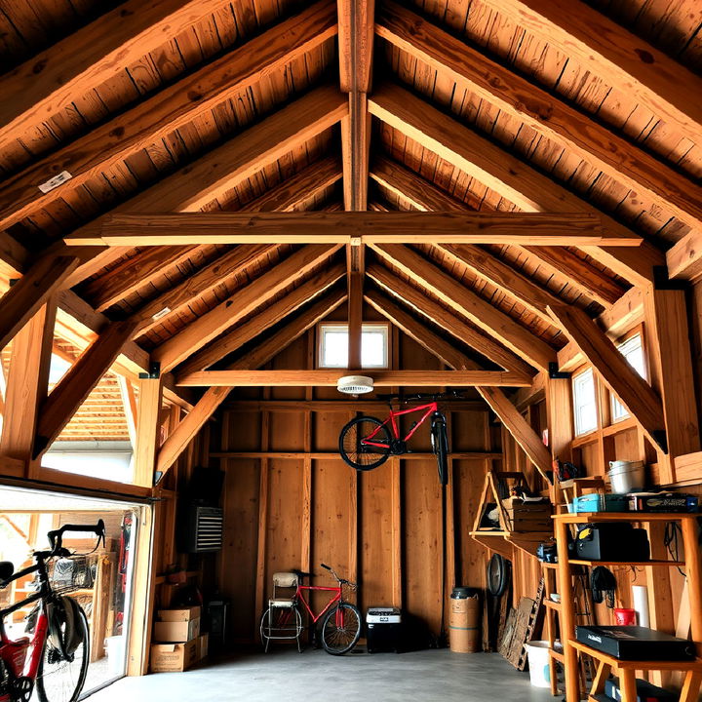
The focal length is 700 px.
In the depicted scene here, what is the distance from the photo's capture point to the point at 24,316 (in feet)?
16.4

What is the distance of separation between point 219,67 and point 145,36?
2.97 feet

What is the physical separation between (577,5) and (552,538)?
565 cm

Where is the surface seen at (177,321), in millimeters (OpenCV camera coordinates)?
(-2046, -352, 8250)

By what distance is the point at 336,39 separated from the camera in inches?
222

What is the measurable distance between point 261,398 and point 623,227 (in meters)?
6.71

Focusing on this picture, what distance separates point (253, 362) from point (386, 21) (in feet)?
19.0

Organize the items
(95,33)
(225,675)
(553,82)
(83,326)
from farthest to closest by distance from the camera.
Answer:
1. (225,675)
2. (83,326)
3. (553,82)
4. (95,33)

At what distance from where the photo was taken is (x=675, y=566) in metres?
5.30

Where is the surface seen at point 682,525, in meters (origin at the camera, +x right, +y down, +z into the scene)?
(2.26, 1.19, 4.77)

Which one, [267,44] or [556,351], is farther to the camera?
[556,351]

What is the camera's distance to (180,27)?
13.8ft

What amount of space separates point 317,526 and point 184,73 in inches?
280

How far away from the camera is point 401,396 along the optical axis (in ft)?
35.1

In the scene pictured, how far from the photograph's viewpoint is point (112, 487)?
6.97 m

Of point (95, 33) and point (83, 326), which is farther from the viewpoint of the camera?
point (83, 326)

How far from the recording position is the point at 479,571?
10125mm

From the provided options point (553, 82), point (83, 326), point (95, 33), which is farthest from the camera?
point (83, 326)

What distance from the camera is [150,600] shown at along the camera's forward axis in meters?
7.96

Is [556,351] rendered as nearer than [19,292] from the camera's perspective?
No

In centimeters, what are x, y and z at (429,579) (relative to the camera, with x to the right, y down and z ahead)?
(114, 332, 1012)

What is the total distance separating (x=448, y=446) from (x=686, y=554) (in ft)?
18.5

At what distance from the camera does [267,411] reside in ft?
35.1
